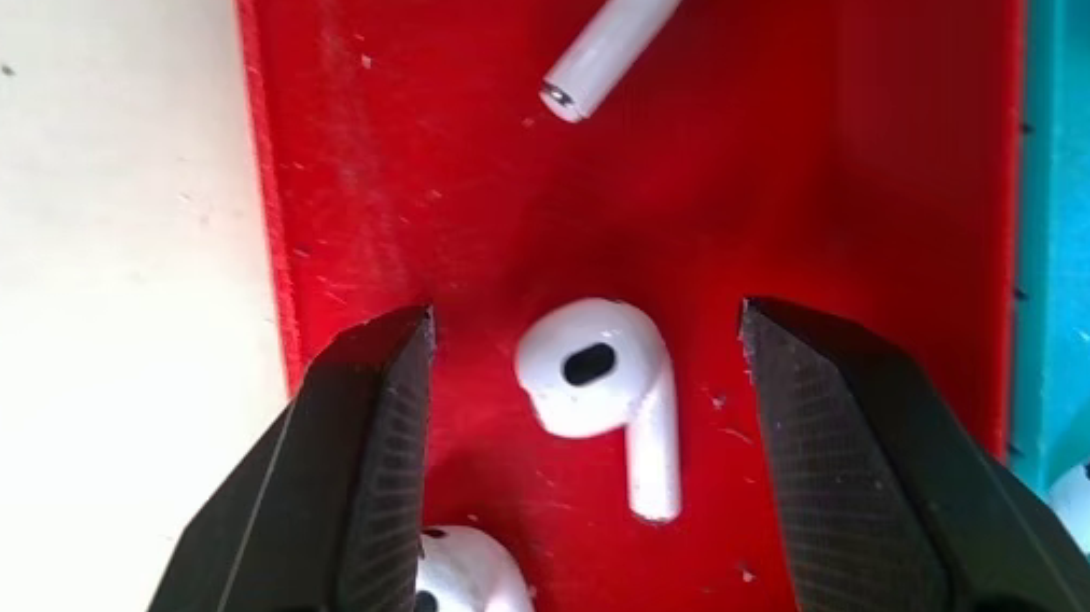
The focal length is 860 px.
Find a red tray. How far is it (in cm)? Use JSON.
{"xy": [808, 141], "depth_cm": 10.6}
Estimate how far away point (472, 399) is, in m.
0.109
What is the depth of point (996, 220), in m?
0.073
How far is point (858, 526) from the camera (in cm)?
7.3
